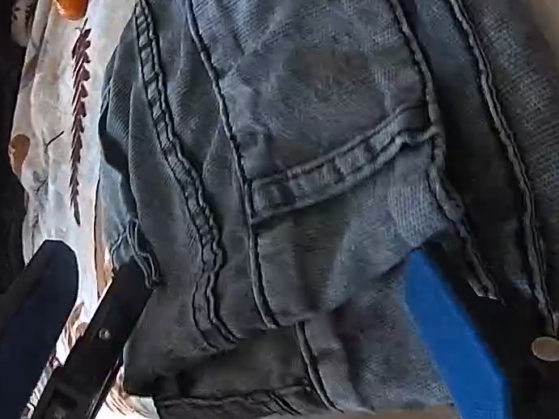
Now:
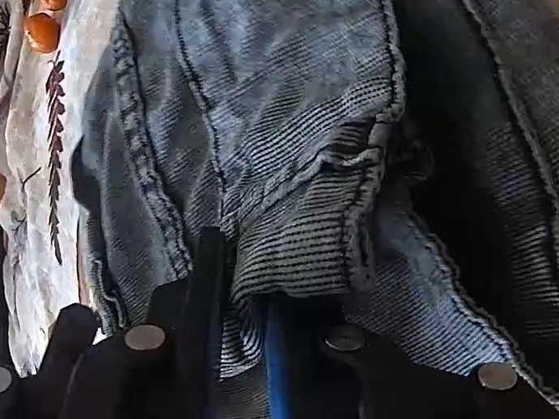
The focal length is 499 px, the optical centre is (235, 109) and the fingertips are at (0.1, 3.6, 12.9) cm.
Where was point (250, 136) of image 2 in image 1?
[264, 103]
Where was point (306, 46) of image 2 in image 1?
[311, 20]
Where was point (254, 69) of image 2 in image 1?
[260, 40]
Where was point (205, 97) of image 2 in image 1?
[213, 67]
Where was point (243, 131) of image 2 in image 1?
[254, 98]
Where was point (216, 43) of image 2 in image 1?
[223, 16]
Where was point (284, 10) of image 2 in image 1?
out of view
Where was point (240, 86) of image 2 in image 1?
[248, 56]
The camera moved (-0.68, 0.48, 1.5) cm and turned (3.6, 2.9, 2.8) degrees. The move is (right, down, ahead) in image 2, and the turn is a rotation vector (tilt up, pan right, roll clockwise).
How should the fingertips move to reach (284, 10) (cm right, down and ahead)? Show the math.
In image 1: out of view, so can't triangulate
Depth ≈ 13.5 cm
Right of the camera = (x - centre x) * depth / focal length = (284 - 235) * 13.5 / 499 = 1.3 cm
Down from the camera = (y - centre y) * depth / focal length = (10 - 109) * 13.5 / 499 = -2.7 cm
Offset = (right, down, depth) - fingertips = (1.3, -2.7, 13.5) - (0.1, 3.6, 12.9) = (1.2, -6.3, 0.6) cm
Between the fingers? no
